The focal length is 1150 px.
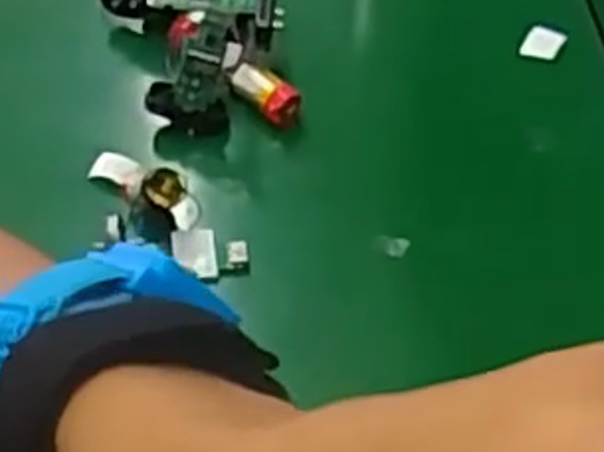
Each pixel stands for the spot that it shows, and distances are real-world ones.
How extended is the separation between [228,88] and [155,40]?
0.212ft

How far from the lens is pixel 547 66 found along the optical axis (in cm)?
50.2

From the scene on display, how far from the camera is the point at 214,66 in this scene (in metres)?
0.458

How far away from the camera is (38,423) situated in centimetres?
22.4

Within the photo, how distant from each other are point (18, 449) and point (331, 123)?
1.018 feet

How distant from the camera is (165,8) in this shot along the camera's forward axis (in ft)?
1.596

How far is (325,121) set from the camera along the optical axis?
51.6cm

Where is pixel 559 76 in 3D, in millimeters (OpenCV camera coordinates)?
(112, -65, 499)

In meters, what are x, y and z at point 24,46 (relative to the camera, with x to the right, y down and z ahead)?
(-0.123, -0.080, 0.530)

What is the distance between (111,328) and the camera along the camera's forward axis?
0.233 meters

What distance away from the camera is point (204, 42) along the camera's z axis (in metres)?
0.453

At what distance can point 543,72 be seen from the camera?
50.1 cm

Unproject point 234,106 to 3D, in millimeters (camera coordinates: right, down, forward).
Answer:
(-27, -49, 483)

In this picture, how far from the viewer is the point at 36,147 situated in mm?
497
